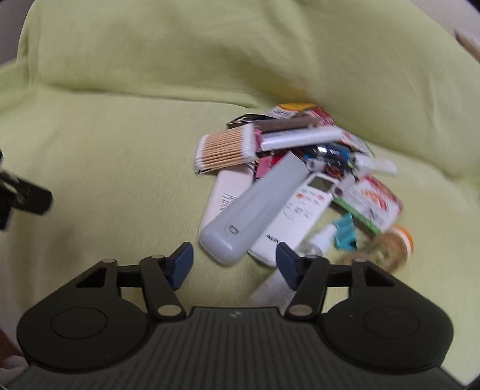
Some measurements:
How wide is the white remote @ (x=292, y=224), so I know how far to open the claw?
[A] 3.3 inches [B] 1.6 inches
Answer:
B
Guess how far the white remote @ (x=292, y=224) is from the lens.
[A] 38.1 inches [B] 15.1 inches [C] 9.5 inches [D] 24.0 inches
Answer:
C
